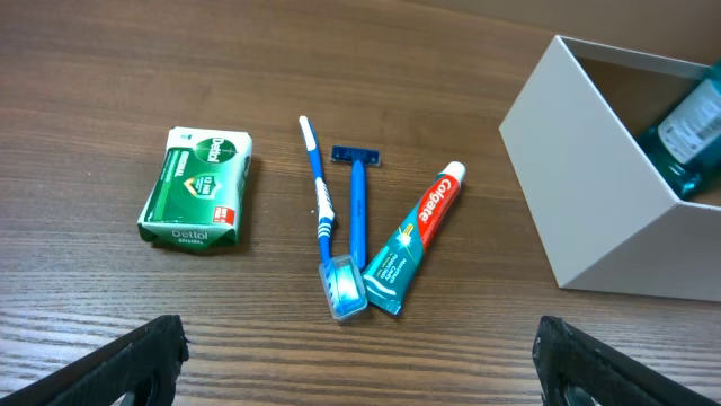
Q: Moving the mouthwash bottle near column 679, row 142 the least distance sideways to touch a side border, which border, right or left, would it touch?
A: right
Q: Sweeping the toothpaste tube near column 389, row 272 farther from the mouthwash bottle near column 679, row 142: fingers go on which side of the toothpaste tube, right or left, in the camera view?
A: right
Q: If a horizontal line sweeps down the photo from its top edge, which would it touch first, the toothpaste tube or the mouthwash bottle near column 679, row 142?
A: the mouthwash bottle
